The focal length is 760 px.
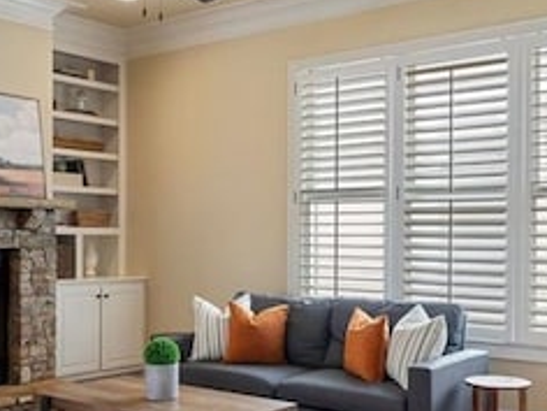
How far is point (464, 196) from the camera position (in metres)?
5.13

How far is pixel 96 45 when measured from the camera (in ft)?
23.3

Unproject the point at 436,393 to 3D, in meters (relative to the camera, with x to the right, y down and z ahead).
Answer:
(0.89, 1.03, 4.10)

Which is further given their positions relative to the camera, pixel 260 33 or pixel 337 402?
pixel 260 33

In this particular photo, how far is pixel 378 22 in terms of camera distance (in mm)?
5639

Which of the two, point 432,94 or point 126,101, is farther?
point 126,101

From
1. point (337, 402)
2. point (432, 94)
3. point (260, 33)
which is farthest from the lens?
point (260, 33)

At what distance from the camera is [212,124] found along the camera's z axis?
6.62m

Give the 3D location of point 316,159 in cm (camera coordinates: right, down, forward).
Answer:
(34, -35, 593)

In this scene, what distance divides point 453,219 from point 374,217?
637 millimetres

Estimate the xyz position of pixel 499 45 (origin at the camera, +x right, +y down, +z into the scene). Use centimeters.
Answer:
(148, -104, 502)

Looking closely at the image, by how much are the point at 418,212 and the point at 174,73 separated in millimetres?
2756

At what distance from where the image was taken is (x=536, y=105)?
4.86 metres

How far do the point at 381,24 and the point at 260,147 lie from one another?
1392mm

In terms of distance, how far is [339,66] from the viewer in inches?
229

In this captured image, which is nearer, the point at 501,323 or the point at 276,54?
the point at 501,323

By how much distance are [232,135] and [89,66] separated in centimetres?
178

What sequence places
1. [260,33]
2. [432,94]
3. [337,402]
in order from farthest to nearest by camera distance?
[260,33]
[432,94]
[337,402]

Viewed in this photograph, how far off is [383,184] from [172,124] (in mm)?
2275

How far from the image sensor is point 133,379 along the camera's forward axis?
4.56m

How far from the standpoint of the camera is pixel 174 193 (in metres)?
6.89

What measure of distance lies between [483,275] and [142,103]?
3.68m

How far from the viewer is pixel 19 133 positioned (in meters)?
6.09
